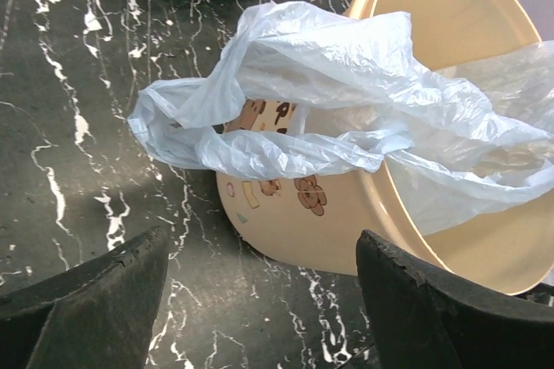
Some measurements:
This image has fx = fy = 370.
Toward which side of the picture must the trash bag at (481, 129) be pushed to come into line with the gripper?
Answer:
left
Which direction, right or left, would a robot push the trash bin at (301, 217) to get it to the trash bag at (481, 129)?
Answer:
right
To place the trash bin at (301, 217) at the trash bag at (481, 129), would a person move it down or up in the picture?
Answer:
up
